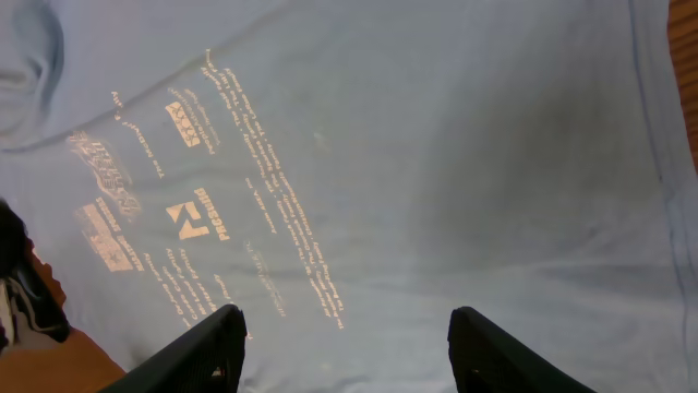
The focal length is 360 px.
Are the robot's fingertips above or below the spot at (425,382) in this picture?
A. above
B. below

A.

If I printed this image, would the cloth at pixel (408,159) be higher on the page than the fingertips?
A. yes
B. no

A.

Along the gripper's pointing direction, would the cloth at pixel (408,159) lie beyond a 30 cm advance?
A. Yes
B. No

B.

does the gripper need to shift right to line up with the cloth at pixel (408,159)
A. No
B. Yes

B.

